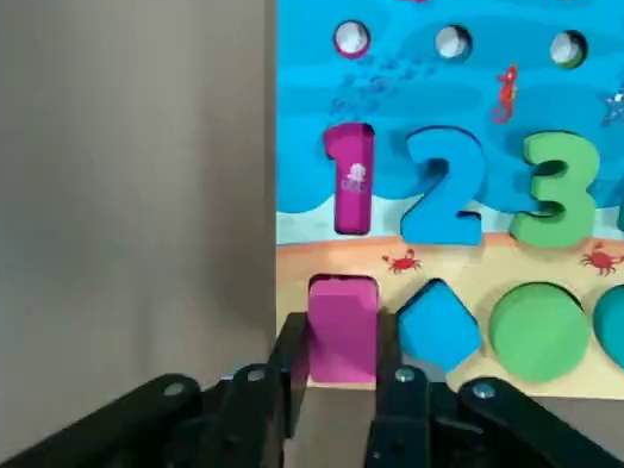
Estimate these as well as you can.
Could a parallel gripper set to 2cm close around the green circle @ column 540, row 330? Return a boolean. Answer: False
what is distance of the toy board to the camera
Answer in a sentence. Answer: The camera is 16.2cm from the toy board.
What's the depth to the green circle @ column 540, row 330? Tell me briefly. Answer: Close to 17.1cm.
